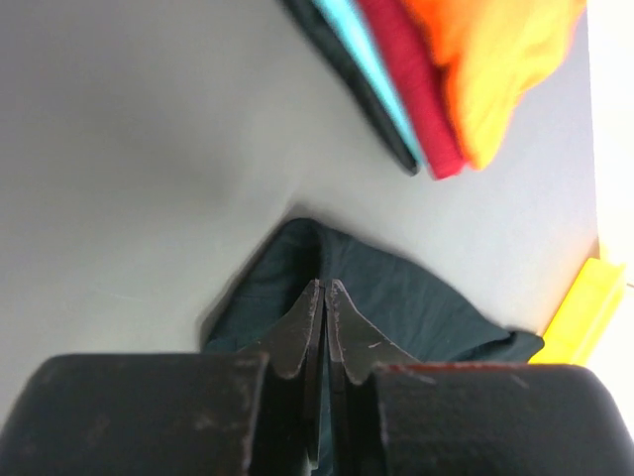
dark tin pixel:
no dark tin visible
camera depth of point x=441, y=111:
6.3 in
